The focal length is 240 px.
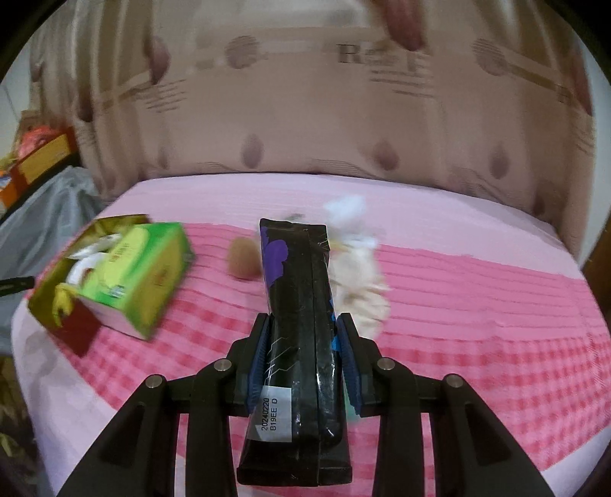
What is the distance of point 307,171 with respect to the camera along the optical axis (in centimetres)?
46.2

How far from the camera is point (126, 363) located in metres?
0.170

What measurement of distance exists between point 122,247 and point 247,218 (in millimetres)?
195

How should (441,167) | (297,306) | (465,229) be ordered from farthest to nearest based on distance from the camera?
(441,167), (465,229), (297,306)

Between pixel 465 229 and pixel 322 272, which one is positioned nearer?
pixel 322 272

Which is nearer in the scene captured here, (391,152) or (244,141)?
(391,152)

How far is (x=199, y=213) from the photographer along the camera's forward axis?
378 mm

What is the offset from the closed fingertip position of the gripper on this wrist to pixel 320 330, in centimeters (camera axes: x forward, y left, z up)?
(-2.7, -0.6, 0.5)

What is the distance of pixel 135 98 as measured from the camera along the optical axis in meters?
0.400

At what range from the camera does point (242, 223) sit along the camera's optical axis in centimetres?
34.3

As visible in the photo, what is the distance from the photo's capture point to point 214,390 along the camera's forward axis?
0.207 feet

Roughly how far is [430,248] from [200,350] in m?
0.295

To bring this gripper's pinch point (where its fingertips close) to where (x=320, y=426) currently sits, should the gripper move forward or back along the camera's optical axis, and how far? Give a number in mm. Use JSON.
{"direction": "back", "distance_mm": 59}

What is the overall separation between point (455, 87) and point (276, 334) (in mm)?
477

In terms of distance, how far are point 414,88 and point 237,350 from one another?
1.420 ft

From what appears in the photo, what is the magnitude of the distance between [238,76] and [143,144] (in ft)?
1.208

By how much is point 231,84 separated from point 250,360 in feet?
1.661

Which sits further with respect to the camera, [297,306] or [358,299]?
[358,299]

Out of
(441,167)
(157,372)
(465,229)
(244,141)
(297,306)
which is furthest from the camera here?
(244,141)

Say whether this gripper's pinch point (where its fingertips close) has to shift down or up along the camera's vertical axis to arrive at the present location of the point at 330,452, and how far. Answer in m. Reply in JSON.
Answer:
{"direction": "down", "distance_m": 0.031}

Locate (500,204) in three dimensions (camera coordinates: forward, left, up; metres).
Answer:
(0.376, -0.433, 0.121)

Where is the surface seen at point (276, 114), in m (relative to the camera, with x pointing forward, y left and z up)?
(0.400, 0.055, 0.286)

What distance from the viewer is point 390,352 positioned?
183 mm

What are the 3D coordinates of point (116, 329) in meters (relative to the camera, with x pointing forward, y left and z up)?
(0.195, 0.213, -0.079)

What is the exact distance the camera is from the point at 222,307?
0.227 metres

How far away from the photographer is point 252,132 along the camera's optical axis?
1.421 ft

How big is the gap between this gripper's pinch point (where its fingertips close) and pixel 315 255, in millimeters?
40
